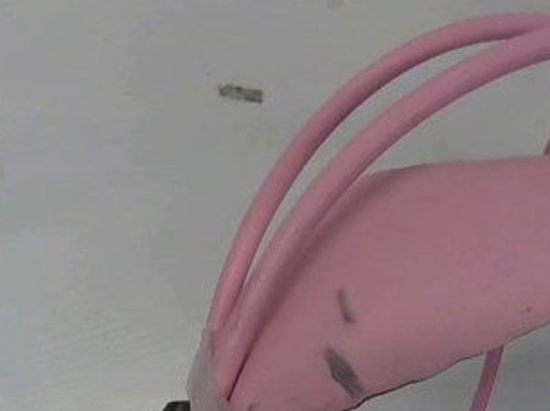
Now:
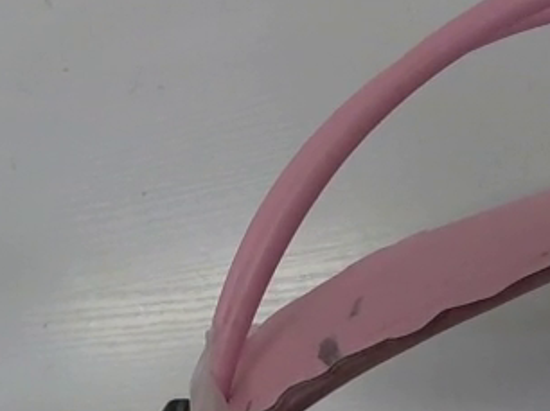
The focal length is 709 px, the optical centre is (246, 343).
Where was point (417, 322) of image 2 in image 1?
moved
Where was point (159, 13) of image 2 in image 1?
[95, 177]
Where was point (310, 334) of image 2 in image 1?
moved
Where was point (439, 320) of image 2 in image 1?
moved
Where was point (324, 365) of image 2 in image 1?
moved
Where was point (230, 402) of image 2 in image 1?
moved
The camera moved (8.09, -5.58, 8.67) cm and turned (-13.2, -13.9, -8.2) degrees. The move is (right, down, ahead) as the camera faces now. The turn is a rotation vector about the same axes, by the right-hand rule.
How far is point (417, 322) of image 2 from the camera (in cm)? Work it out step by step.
Same point in image 1: it moved, so can't triangulate
Depth by eye ≈ 10.4 cm
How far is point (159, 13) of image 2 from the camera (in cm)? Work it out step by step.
Same point in image 1: (95, 177)
Lens distortion: small
Without the rotation = (95, 177) rotated by (13.2, 13.9, 8.2) degrees = (303, -13)
Shift in x = 303 − 159 = 144 px
Pixels from centre = 303 − 246 = 57 px
Depth = (focal length × move right − pixels from centre × move ahead) / shift = (709 × 8.09 − 57 × 8.67) / 144 = (5735.81 − 494.19) / 144 = 5241.62 / 144 = 36.4 cm
